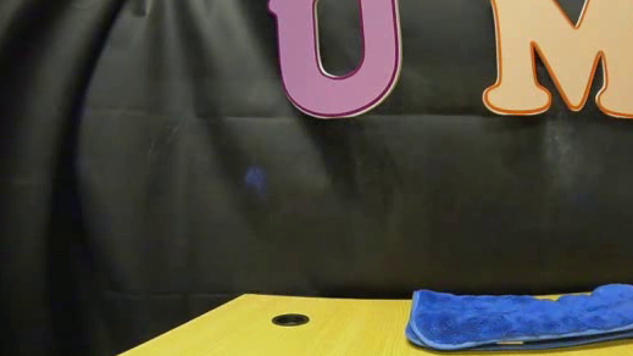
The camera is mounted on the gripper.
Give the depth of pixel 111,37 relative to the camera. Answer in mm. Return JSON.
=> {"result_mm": 537}
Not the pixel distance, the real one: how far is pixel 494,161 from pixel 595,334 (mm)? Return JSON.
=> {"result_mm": 331}
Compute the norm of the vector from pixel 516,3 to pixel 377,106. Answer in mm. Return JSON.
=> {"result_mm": 314}
